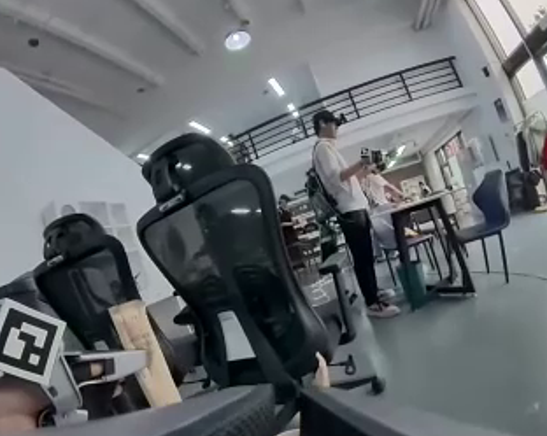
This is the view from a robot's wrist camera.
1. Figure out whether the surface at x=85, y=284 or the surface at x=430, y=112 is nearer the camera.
The surface at x=85, y=284.
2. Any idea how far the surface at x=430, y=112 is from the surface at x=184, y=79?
About 5.59 metres.
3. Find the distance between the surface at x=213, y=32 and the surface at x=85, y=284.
My estimate is 6.60 metres.
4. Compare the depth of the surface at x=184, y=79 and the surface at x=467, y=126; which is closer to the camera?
The surface at x=467, y=126 is closest.
